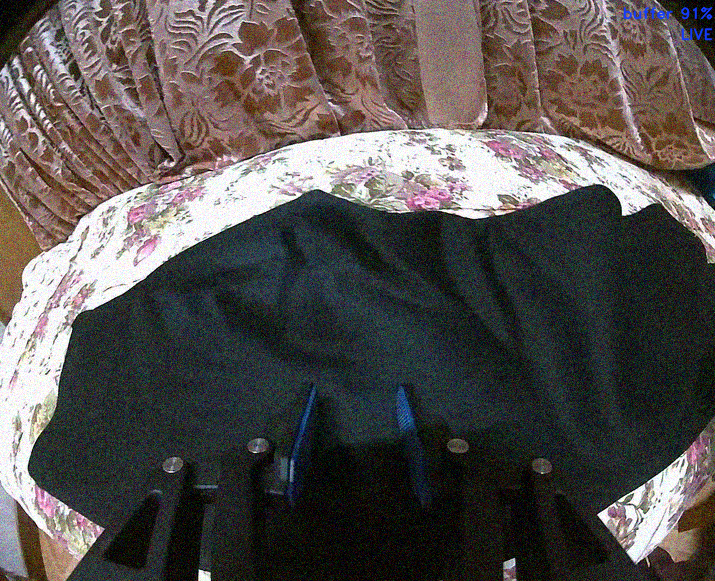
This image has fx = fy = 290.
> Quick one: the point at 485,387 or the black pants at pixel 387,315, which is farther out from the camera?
the black pants at pixel 387,315
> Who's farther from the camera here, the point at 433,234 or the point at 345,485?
the point at 433,234
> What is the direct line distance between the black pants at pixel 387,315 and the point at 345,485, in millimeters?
90 millimetres
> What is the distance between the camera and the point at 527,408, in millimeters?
115 millimetres
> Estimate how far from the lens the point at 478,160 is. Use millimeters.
338 millimetres
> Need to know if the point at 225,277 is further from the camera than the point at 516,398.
yes
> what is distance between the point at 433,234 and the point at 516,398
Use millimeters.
110 millimetres
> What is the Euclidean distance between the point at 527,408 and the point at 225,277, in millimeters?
204 millimetres
